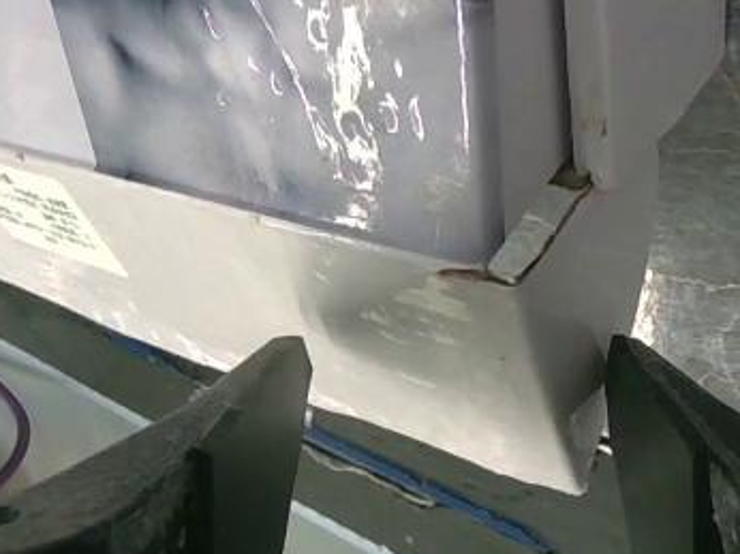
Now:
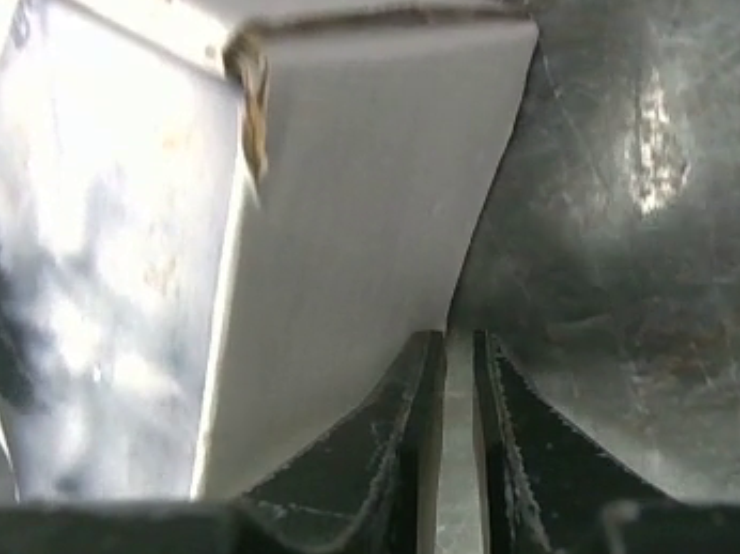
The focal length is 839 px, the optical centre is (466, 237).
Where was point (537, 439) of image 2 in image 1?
on the gripper
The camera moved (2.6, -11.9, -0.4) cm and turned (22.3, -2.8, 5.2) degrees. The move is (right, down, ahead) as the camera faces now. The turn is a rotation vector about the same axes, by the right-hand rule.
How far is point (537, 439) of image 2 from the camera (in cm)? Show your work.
Match in image 1: it moves with the camera, so can't triangulate
Estimated depth: about 9.7 cm
